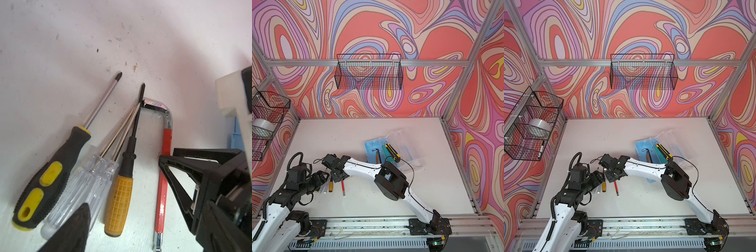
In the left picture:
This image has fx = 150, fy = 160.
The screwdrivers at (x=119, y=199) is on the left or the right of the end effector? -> left
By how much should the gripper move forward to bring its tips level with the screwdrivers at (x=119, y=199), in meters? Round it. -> around 0.05 m
